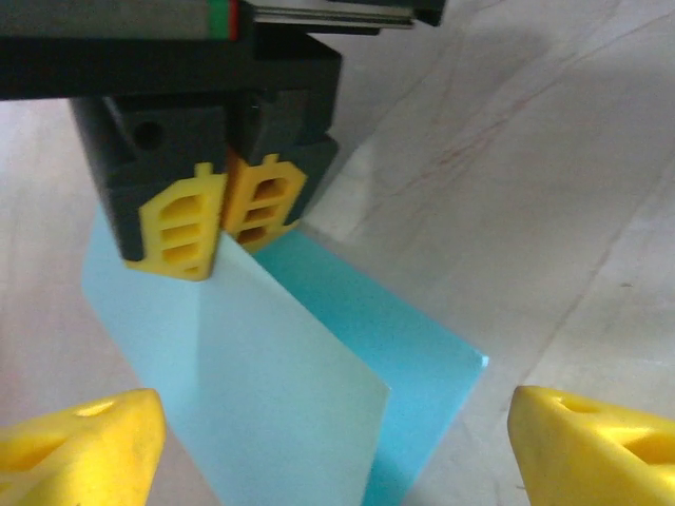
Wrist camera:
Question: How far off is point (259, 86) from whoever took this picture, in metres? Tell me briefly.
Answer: It's about 0.084 m away.

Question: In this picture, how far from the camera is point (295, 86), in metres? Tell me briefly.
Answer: It's roughly 0.089 m from the lens.

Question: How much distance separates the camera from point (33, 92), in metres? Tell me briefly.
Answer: It's about 0.063 m away.

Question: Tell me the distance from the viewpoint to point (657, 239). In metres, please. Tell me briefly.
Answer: 0.098 m, roughly.

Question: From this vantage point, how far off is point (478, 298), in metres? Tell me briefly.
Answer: Around 0.118 m.

